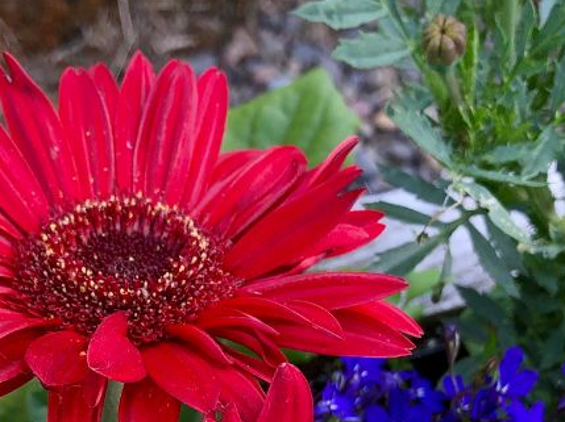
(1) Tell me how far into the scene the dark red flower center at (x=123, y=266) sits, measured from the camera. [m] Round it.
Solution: It's about 0.32m away.
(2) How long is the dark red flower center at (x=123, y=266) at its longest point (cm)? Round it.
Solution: Somewhere around 4cm.
